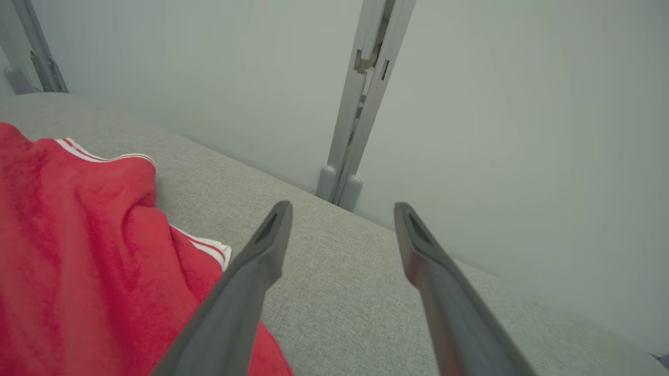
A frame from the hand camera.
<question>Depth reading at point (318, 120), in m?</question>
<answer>Somewhere near 0.582 m.</answer>
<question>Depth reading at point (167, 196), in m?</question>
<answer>Somewhere near 0.294 m.</answer>
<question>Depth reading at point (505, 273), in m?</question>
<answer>Somewhere near 0.613 m.</answer>
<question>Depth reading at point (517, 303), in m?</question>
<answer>Somewhere near 0.305 m.</answer>
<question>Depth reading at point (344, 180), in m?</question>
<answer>Somewhere near 0.651 m.</answer>
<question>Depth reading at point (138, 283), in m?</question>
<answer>Somewhere near 0.185 m.</answer>
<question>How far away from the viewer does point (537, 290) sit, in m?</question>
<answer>Looks like 0.606 m.</answer>
